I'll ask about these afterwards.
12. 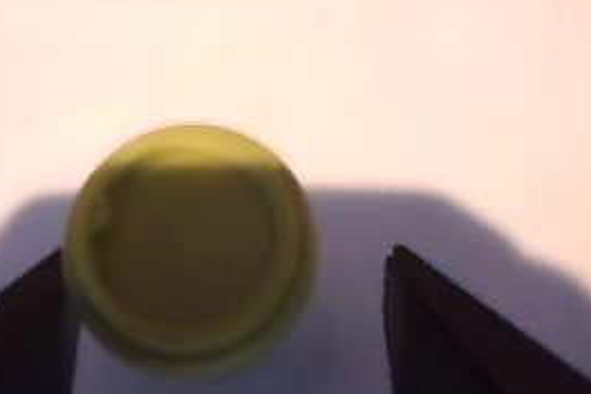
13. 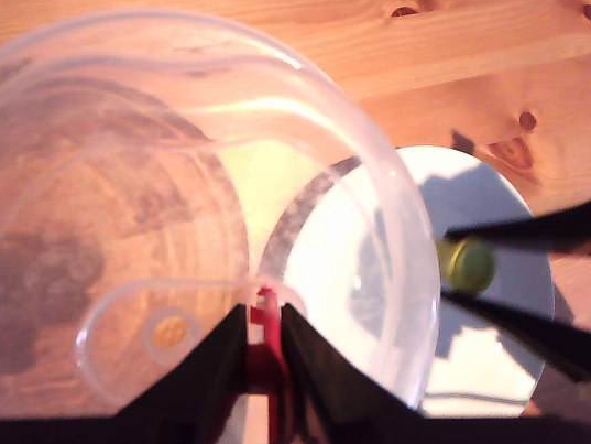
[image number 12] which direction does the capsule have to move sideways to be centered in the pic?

right

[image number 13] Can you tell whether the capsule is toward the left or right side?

right

